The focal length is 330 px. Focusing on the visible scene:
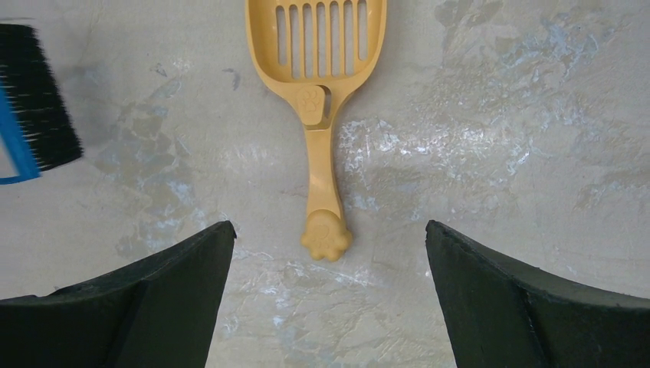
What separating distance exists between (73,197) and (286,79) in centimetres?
23.5

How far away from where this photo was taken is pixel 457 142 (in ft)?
0.848

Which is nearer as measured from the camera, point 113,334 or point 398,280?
point 113,334

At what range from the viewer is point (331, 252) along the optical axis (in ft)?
0.851

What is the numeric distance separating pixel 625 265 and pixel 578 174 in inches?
3.02

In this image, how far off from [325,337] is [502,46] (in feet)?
0.897

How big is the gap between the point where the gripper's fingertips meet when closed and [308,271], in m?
0.144

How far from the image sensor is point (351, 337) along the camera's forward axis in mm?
281

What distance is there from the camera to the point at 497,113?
0.253 meters

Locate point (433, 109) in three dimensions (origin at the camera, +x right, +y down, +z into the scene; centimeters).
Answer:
(8.0, -6.2, 26.0)

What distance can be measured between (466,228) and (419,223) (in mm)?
36

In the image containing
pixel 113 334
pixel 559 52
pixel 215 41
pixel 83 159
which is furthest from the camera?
pixel 83 159

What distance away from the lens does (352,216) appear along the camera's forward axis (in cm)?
27.5

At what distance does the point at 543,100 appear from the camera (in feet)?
0.811

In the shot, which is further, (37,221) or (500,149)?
(37,221)

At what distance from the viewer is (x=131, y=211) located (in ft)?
1.003

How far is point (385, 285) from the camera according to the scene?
0.274 metres

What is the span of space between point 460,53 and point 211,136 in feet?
0.702

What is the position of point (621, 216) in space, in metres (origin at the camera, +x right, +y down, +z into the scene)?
(0.215, 0.021, 0.244)

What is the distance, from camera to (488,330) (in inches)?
3.52

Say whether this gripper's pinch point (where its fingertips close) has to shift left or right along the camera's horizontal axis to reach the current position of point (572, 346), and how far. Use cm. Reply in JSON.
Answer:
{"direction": "right", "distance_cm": 4.5}

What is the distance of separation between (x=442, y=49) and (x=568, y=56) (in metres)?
0.090

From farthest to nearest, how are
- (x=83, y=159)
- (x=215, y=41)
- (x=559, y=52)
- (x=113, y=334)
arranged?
(x=83, y=159), (x=215, y=41), (x=559, y=52), (x=113, y=334)

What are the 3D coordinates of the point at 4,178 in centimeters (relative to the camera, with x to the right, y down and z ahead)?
(-22.4, -0.7, 22.7)

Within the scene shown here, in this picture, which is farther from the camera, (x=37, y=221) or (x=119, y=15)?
(x=37, y=221)

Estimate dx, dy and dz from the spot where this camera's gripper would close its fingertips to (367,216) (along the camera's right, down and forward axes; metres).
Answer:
(0.032, -0.003, 0.125)

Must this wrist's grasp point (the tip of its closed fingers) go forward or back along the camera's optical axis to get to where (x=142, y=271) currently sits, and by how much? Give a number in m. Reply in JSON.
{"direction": "back", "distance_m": 0.054}
